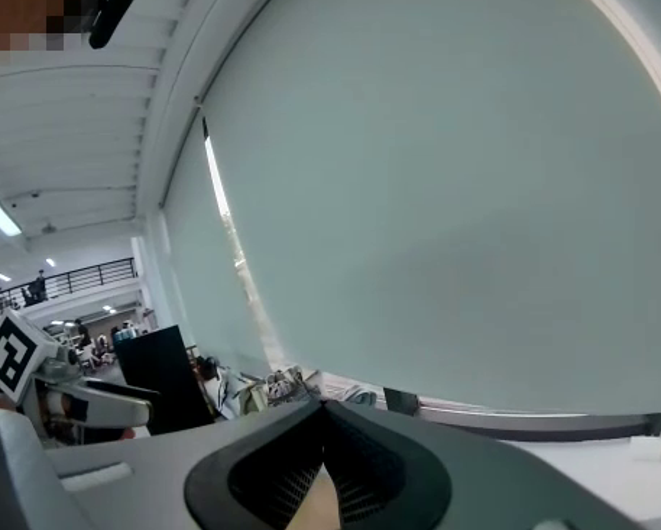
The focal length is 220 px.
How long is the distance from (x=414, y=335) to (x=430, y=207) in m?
0.359

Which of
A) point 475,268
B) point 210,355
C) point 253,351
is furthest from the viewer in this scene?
point 210,355

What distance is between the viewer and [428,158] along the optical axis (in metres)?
0.503

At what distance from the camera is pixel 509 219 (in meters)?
0.400

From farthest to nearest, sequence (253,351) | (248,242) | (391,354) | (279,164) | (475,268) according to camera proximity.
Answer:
1. (253,351)
2. (248,242)
3. (279,164)
4. (391,354)
5. (475,268)

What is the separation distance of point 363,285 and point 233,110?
118.8 cm

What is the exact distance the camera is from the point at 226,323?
1.564 m

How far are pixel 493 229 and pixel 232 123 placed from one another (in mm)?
1327

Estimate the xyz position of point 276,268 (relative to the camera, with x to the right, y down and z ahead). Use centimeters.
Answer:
(-24.9, 1.4, 100.1)

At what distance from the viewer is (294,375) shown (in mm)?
960

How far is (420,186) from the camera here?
1.740 ft

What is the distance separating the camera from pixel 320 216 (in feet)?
2.539

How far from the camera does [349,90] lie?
0.605 meters

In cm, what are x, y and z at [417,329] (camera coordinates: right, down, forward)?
(25.4, 18.3, 59.1)

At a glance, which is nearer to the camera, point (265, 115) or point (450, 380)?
point (450, 380)

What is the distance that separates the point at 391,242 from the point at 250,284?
0.868 metres

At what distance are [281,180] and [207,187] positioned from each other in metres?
0.858

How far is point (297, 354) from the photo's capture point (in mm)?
1047

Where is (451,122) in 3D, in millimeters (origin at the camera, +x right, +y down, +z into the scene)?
(288, -347, 447)

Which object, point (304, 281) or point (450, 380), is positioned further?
point (304, 281)

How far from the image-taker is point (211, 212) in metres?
1.396

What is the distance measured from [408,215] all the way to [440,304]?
0.252 metres

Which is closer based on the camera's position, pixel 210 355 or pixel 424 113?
pixel 424 113
